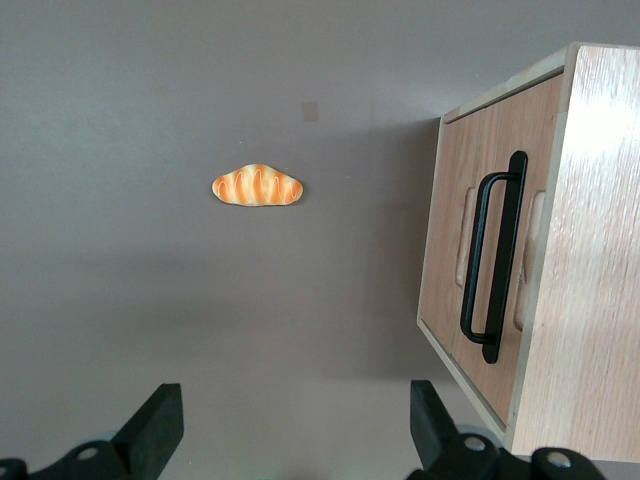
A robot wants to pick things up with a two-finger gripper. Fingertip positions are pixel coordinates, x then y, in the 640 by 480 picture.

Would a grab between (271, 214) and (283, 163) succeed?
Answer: Yes

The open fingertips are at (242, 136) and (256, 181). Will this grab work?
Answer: No

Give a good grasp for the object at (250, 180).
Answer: [[257, 158], [260, 210]]

